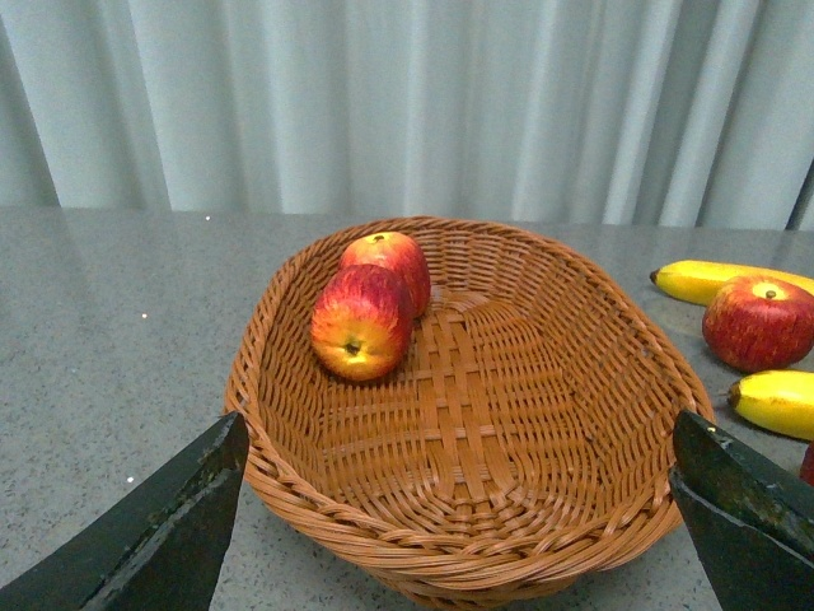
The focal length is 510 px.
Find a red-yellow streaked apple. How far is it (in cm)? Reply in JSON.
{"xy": [394, 251], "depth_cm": 37.0}
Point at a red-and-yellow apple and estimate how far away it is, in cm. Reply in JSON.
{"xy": [363, 308], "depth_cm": 30.7}
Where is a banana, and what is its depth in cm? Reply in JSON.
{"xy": [776, 400], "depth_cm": 31.0}
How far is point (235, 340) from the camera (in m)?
0.404
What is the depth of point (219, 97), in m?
0.635
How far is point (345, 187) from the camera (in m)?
0.693
